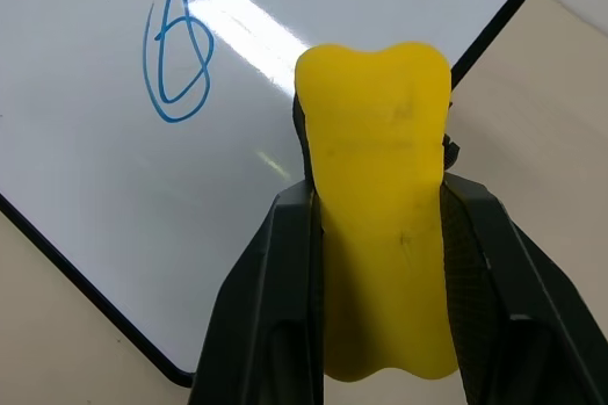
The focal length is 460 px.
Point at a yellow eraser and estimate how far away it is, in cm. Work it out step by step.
Pixel: (382, 222)
Opposite edges: (371, 51), (380, 369)
Span in pixels = √((380 − 371)² + (369 − 51)²) = 318 px
Real span ≈ 6.5 cm
Distance from the camera = focal length × real span ÷ span in pixels = 460 × 6.5 ÷ 318 = 9.4 cm
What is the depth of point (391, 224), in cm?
8.9
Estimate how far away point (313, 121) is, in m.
0.094
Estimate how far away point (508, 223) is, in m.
0.074
